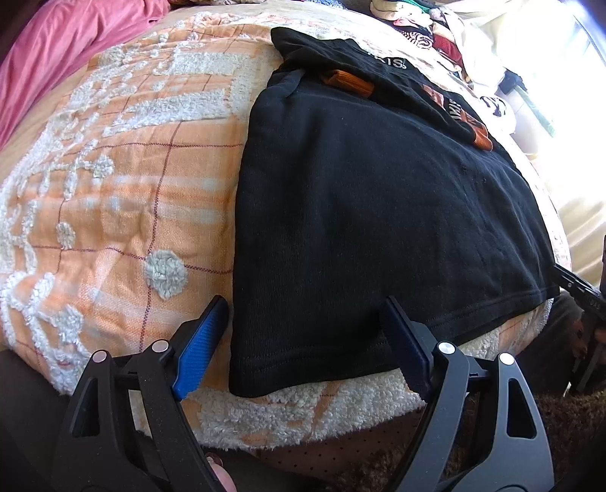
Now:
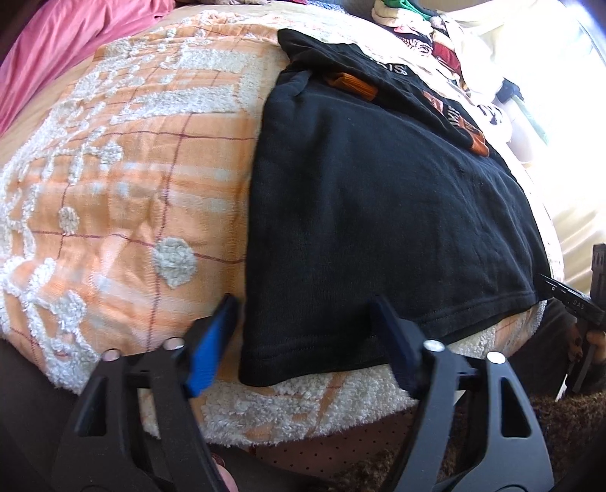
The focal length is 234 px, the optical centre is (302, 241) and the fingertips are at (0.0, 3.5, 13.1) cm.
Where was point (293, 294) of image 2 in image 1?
[282, 305]
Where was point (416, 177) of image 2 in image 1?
[415, 177]
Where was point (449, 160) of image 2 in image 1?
[450, 157]
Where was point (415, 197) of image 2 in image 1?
[413, 199]
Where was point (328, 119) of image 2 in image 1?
[320, 120]
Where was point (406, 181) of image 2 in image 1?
[404, 182]
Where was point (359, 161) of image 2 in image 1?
[353, 163]
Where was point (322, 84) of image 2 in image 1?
[316, 83]
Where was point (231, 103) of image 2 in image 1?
[221, 108]
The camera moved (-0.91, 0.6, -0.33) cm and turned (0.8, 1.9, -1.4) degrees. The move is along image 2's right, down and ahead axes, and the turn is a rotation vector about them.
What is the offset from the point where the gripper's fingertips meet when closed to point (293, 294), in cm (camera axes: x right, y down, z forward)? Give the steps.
Same point in image 1: (282, 305)
Lens distortion: small
Corrected for the turn = (282, 305) rotated by (-0.8, -1.9, 1.4) degrees = (272, 308)
Disparity in x = 272 - 293 = -21 px
Pixels from centre = 272 - 302 = -30 px
Depth = (focal length * move right - pixels from centre * move ahead) / disparity = (234 * (-0.91) - (-30) * (-0.33)) / (-21) = (-212.94 - 9.9) / (-21) = -222.84 / (-21) = 10.6 cm
Right of the camera = (x - centre x) * depth / focal length = (293 - 302) * 10.6 / 234 = -0.4 cm
Down from the camera = (y - centre y) * depth / focal length = (294 - 241) * 10.6 / 234 = 2.4 cm
From the fingertips = (right, down, depth) - fingertips = (-0.4, 2.4, 10.6) - (0.0, 3.5, 13.1) = (-0.4, -1.1, -2.5) cm
If I closed now, would that point be between the fingertips? maybe
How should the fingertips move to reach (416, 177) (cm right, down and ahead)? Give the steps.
Same point in image 1: (415, 177)
Lens distortion: too large to triangulate
Estimated depth ≈ 15.4 cm
Right of the camera ≈ 8.5 cm
Down from the camera ≈ -4.7 cm
From the fingertips = (right, down, depth) - fingertips = (8.5, -4.7, 15.4) - (0.0, 3.5, 13.1) = (8.5, -8.2, 2.3) cm
If I closed now, would that point be between the fingertips? no
